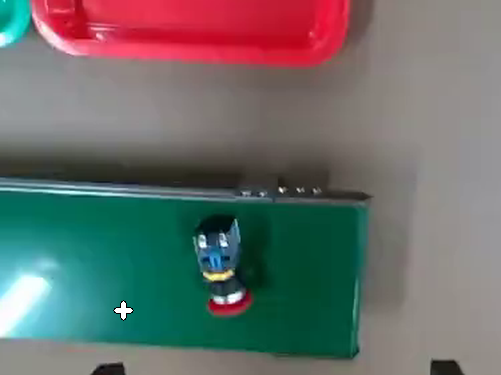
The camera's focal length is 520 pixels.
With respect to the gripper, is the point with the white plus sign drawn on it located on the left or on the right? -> left
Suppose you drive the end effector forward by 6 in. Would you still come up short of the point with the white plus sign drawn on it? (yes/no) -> yes
